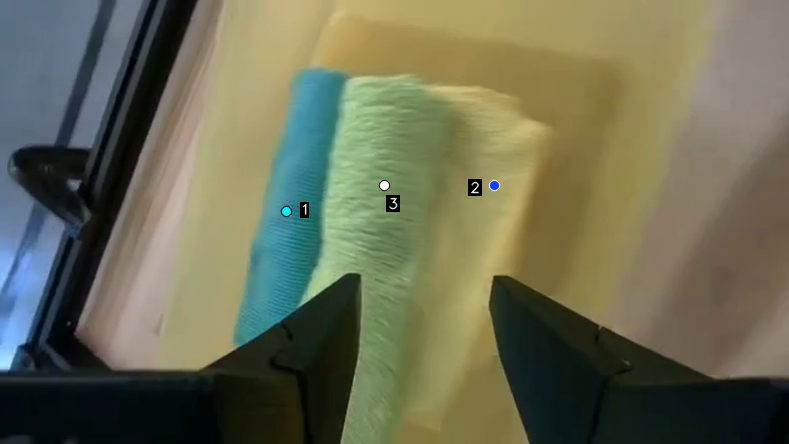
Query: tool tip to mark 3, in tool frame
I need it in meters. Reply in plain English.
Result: Move the gripper 0.016 m left, 0.017 m up and 0.058 m forward.
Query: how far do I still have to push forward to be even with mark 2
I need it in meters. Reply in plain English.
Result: About 0.062 m.
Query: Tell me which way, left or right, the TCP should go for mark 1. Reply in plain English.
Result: It's left for mark 1.
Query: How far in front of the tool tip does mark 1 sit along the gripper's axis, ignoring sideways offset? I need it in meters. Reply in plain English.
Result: Close to 0.079 m.
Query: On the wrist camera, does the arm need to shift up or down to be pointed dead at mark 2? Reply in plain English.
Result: It has to go up to point at mark 2.
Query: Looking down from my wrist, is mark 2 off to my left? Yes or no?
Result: no
